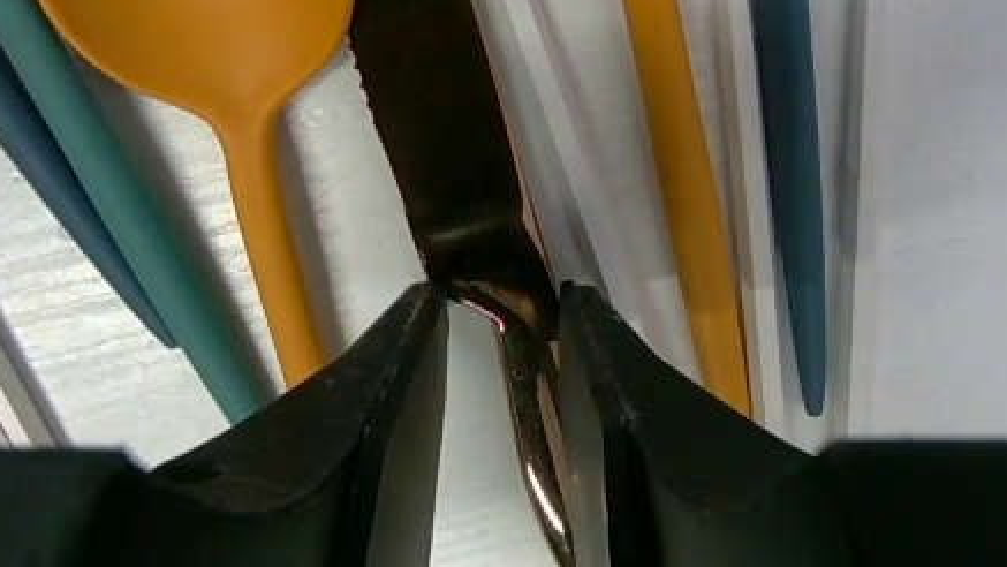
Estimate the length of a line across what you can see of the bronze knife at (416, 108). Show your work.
True size ≈ 1.8 cm
Opposite edges: (373, 120), (493, 87)
Size in the image = √((493 - 373)² + (120 - 87)²) = 124 px
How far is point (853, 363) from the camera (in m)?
0.164
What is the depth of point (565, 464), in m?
0.161
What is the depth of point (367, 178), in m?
0.143
